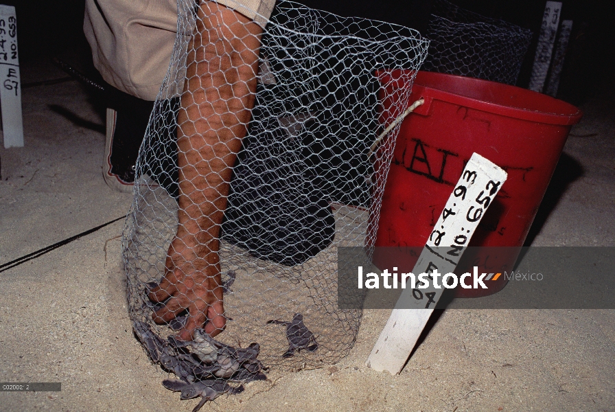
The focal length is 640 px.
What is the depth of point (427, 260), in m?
0.850
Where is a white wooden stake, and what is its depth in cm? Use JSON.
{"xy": [434, 258], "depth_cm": 84.4}
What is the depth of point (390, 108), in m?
1.009
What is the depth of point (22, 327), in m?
0.908
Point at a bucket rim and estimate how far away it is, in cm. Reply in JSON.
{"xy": [485, 104], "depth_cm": 91.3}
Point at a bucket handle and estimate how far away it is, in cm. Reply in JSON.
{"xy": [395, 124], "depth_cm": 97.3}
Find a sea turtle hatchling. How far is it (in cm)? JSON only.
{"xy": [297, 335], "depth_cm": 94.3}
